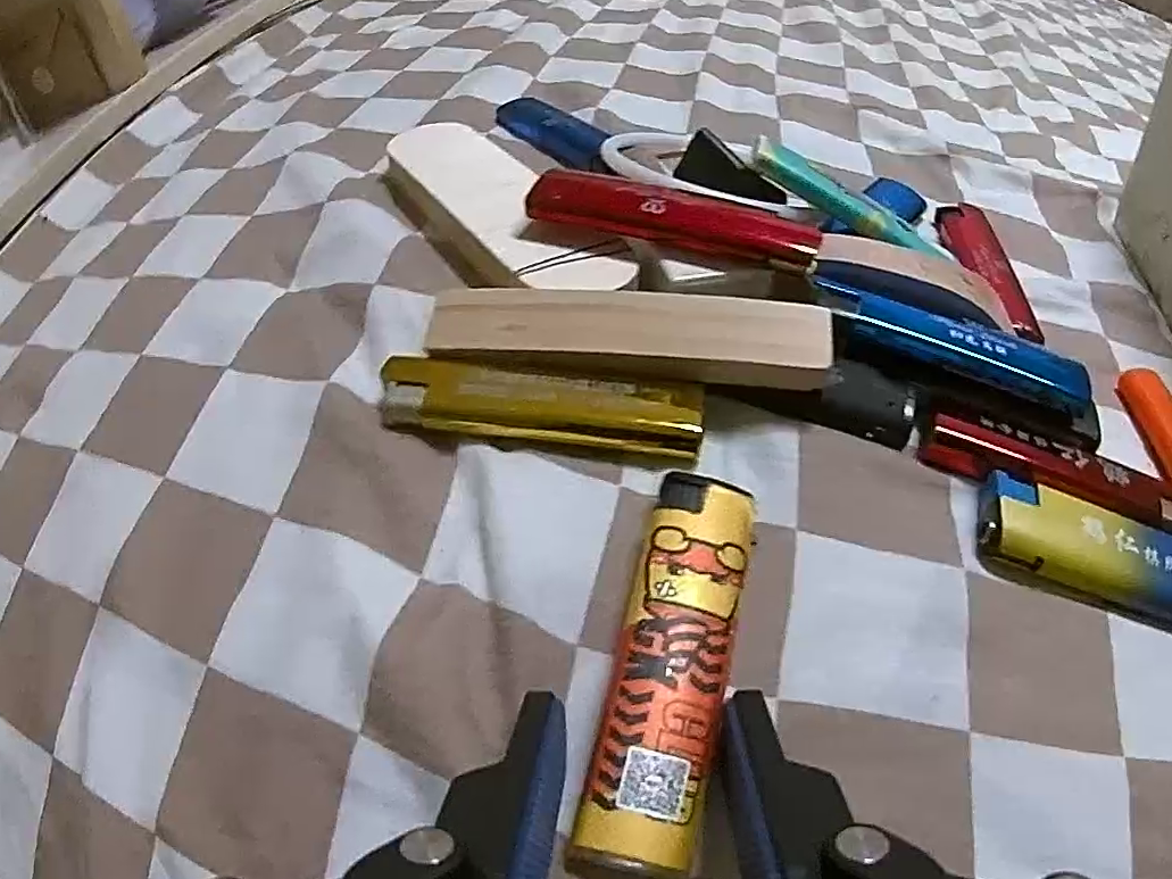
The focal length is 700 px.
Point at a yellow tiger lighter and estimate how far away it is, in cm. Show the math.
Location: (659, 724)
Edges: (615, 663), (726, 688)
Apparent size = sqrt((726 - 615)**2 + (688 - 663)**2) = 114 px
True size ~ 2.0 cm
Distance = focal length * true size / apparent size = 700 * 2.0 / 114 = 12.3 cm
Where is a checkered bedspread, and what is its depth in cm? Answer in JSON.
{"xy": [135, 618], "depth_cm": 12.9}
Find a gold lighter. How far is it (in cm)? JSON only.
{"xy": [616, 417], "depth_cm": 15.5}
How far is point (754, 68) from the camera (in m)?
0.310
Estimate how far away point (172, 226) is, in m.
0.214
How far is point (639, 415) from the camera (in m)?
0.155
